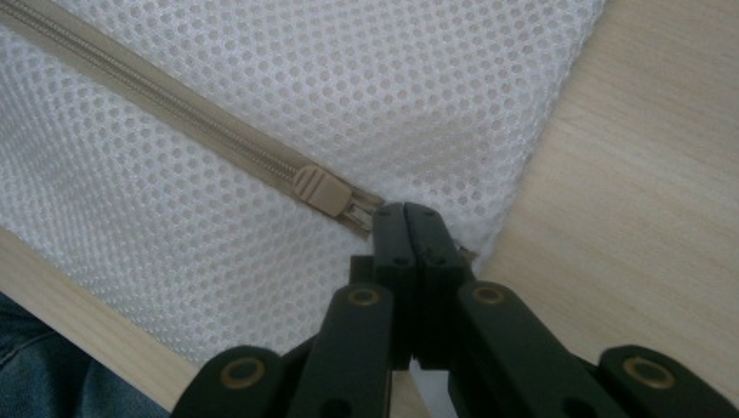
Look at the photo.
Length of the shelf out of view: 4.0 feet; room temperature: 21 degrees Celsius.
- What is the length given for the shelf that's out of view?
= 4.0 feet
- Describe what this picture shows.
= A black robotic gripper reaches toward the beige zipper of a white mesh bag lying on a light wooden surface, with some dark blue fabric visible at the lower left.
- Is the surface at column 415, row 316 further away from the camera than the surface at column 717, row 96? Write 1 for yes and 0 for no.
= 0
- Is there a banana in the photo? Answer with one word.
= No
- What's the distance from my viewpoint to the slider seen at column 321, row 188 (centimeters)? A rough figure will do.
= 10
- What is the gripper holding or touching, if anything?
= Its closed tips are at the end of the beige zipper, by the slider, and seem to be gripping or touching it.
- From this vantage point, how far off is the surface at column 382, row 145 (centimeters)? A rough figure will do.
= 11
